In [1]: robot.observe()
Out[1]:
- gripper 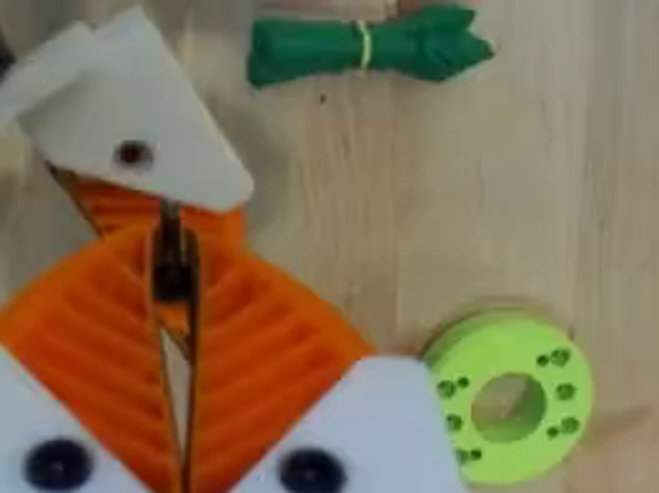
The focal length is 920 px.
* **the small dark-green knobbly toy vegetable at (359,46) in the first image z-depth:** 38.8 cm.
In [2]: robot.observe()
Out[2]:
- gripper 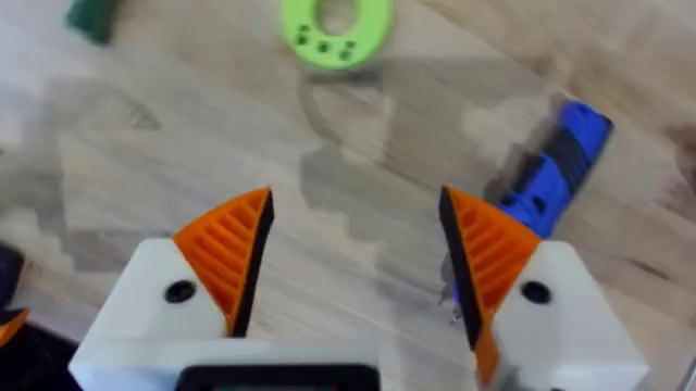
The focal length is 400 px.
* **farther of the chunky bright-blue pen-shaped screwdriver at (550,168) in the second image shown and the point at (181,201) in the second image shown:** The point at (181,201) in the second image shown.
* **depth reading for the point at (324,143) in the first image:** 42.4 cm.
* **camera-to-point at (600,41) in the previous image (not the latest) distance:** 44.3 cm.
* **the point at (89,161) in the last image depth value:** 37.3 cm.
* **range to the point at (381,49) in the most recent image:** 34.3 cm.
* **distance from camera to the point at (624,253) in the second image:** 38.3 cm.
